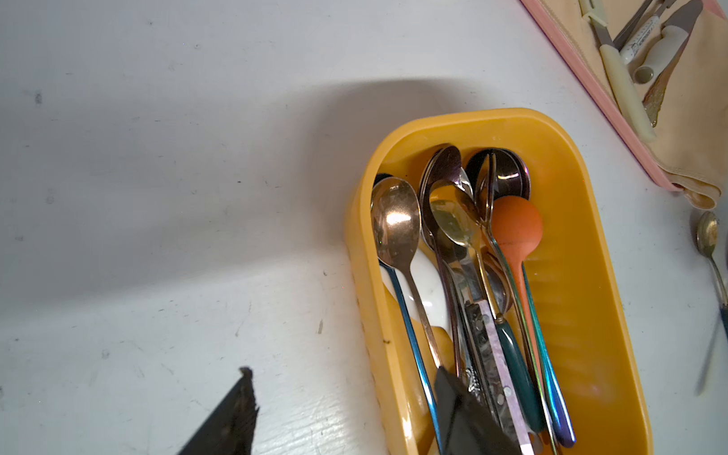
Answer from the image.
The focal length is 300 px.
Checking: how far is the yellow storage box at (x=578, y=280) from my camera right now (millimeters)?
219
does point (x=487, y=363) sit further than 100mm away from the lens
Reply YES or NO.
YES
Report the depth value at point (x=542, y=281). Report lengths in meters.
0.242
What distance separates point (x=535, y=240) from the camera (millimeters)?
221
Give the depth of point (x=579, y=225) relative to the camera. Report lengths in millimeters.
210
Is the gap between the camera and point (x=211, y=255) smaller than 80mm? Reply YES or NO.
NO
